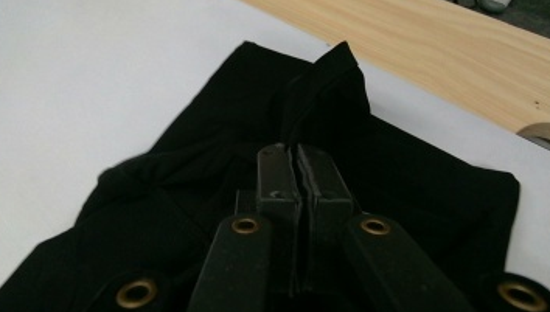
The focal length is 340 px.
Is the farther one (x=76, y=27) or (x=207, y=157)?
(x=76, y=27)

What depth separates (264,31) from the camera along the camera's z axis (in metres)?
0.238

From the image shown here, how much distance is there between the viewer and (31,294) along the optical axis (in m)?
0.172

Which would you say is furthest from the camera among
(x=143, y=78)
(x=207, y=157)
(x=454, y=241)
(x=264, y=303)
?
(x=143, y=78)

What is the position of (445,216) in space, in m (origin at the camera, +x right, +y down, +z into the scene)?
(0.083, 0.030, 0.171)

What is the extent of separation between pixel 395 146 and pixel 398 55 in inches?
3.57

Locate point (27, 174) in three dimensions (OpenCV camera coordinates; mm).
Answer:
(-161, 12, 209)

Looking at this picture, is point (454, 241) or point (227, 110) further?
point (227, 110)

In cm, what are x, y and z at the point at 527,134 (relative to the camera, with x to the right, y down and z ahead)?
(15.4, -1.3, 21.4)

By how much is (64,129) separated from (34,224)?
0.212ft

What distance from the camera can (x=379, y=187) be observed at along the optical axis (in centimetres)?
18.1

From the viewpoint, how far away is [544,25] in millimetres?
1020

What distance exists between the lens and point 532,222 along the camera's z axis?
171 millimetres

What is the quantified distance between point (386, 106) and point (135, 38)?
0.187 metres

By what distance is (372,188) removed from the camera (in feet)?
0.595

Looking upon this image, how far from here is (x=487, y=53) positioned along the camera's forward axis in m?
0.238

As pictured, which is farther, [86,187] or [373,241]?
[86,187]

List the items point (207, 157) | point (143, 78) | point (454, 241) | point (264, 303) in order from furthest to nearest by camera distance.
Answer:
1. point (143, 78)
2. point (207, 157)
3. point (454, 241)
4. point (264, 303)

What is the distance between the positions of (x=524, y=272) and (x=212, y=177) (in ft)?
0.518

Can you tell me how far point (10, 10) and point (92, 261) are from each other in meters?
0.252

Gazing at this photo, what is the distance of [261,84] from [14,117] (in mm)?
180

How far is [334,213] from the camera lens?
7.7 centimetres

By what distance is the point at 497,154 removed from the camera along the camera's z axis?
18.7cm
